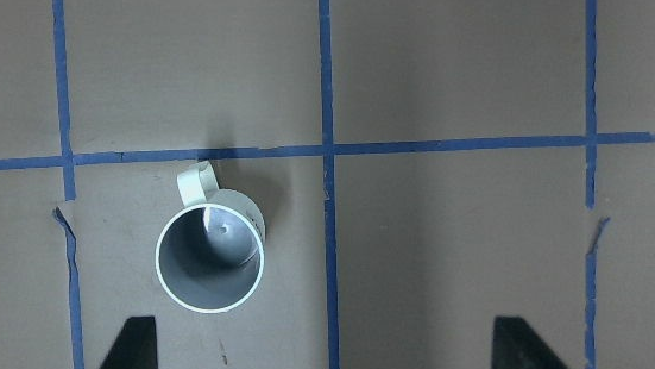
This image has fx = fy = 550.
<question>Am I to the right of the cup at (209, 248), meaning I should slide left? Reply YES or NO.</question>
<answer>YES</answer>
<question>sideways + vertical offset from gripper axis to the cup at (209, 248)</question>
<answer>Move the gripper 0.078 meters left and 0.089 meters down.</answer>
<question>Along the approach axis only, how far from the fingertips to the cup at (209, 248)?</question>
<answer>Around 0.340 meters forward.</answer>
